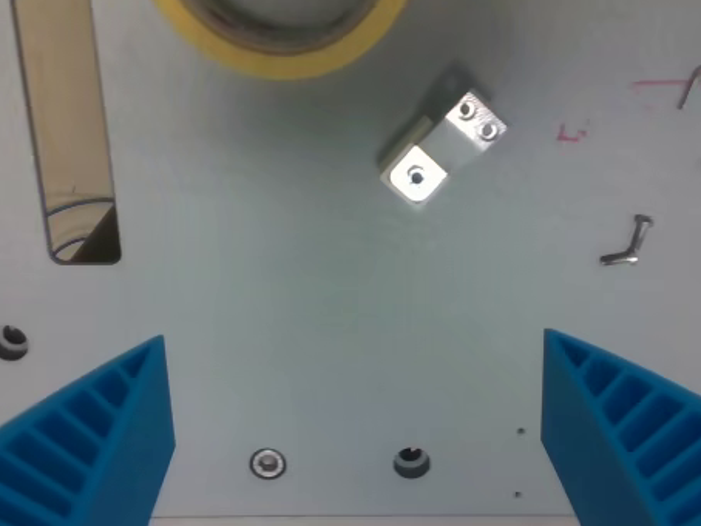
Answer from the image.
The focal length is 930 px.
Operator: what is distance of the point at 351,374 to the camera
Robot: about 43.7 centimeters
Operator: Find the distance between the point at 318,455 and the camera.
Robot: about 45.3 centimeters
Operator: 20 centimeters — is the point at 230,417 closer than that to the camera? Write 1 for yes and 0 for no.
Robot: 0
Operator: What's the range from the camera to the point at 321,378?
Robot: about 43.8 centimeters
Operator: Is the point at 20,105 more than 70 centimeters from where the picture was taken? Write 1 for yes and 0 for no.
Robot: 0
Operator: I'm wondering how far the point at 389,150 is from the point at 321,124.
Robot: about 3.1 centimeters
